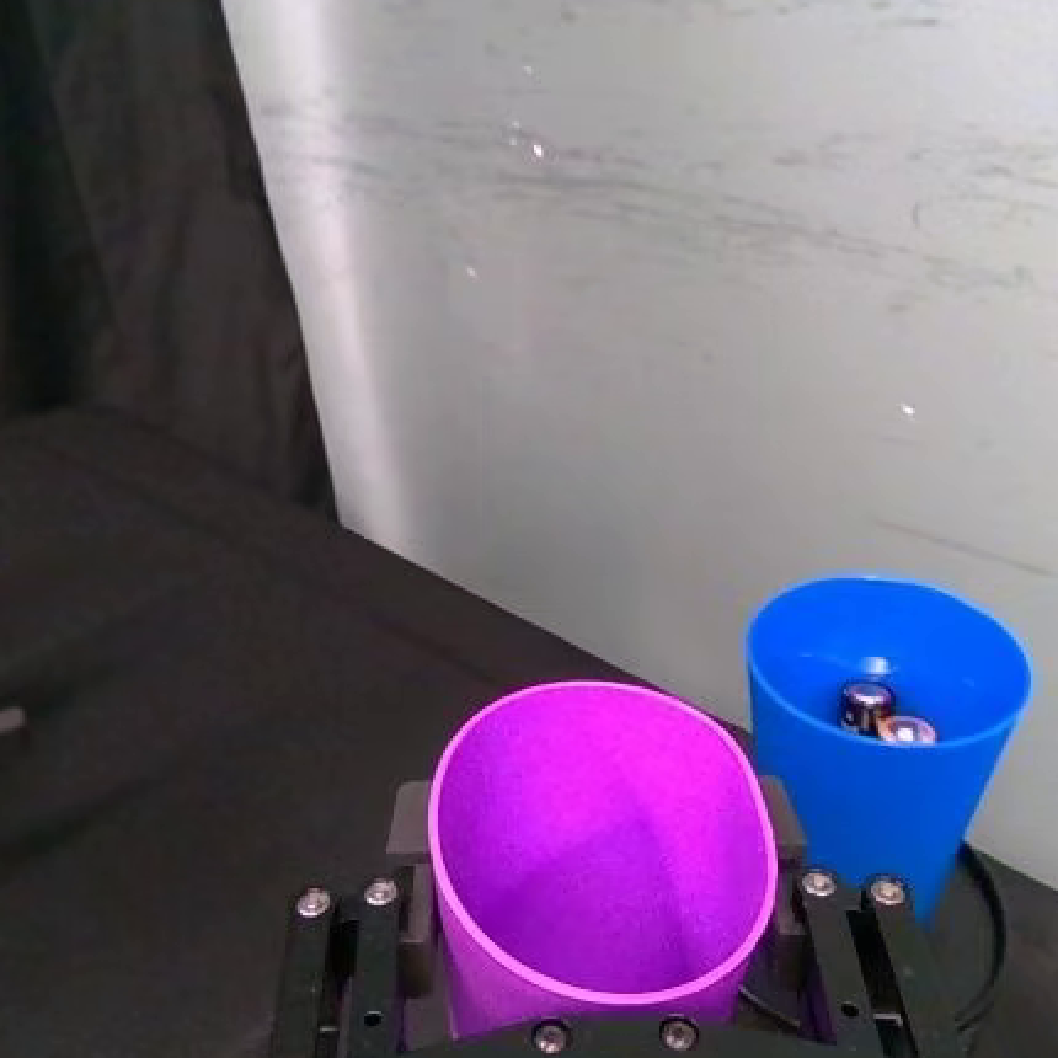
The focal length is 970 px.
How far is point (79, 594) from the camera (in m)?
0.58
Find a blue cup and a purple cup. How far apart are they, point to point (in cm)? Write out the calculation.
Blue cup: pixel (879, 805), depth ≈ 20.9 cm
Purple cup: pixel (601, 832), depth ≈ 17.0 cm
Offset in the image plane ≈ 6.4 cm
Depth offset = 20.9 − 17.0 = 3.9 cm
Straight-line distance = √(offset in the image plane² + depth offset²) = √(6.4² + 3.9²) = 7.5 cm
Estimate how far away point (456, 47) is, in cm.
78.0
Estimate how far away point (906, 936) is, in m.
0.13
